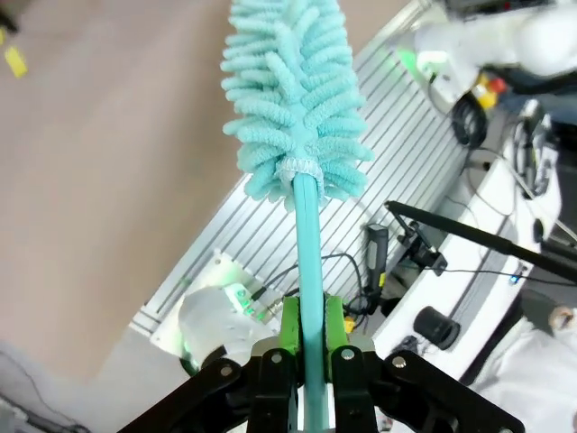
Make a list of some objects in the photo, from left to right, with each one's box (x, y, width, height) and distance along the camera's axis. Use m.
1. black metal pole: [385, 201, 192, 83]; 0.417 m
2. red emergency stop button: [487, 78, 21, 16]; 0.728 m

